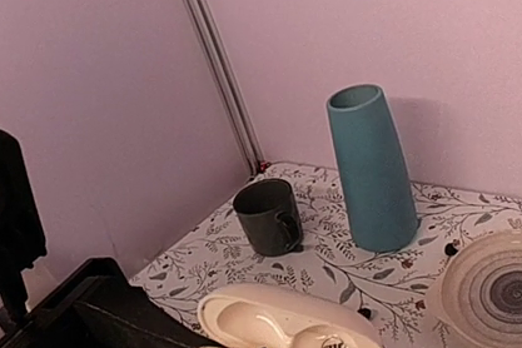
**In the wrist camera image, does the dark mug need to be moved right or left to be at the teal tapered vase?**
right

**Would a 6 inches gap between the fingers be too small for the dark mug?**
No.

